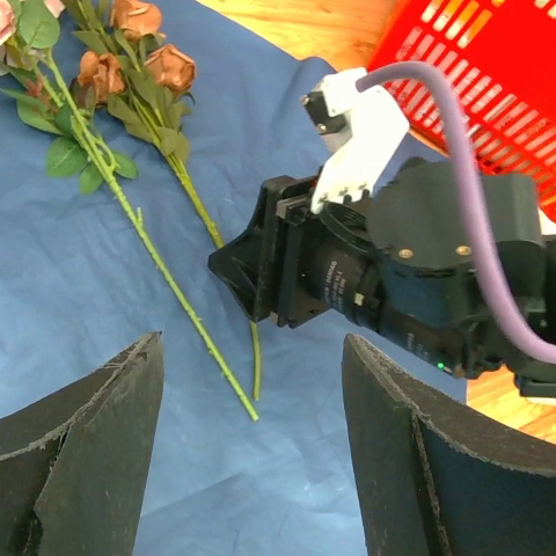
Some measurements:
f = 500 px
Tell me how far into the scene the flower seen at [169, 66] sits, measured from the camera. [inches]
17in

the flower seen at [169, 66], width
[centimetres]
4cm

